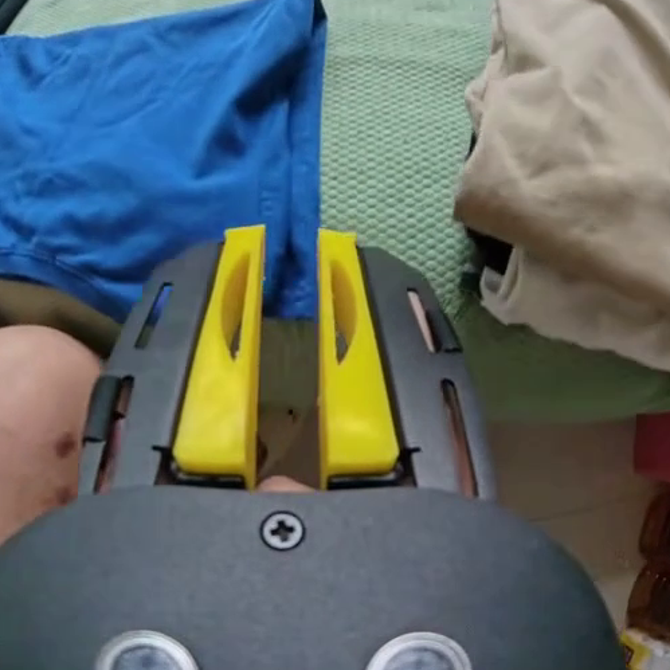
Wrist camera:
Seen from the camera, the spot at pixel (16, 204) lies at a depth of 226 mm.
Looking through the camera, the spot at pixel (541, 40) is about 145 mm away.
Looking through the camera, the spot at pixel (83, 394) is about 222 mm away.
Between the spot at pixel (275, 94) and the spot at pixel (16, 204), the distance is 237 mm.
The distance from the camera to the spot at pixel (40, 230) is 220 mm.
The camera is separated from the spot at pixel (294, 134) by 227 mm.
